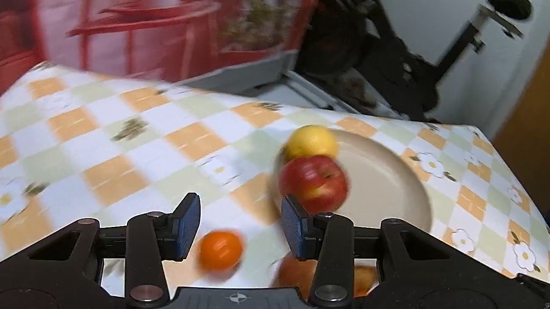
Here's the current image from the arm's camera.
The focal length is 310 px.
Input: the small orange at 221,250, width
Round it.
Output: Around 4 cm.
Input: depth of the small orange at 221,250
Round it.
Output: Around 24 cm.
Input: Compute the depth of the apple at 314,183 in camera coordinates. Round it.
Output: Around 27 cm.
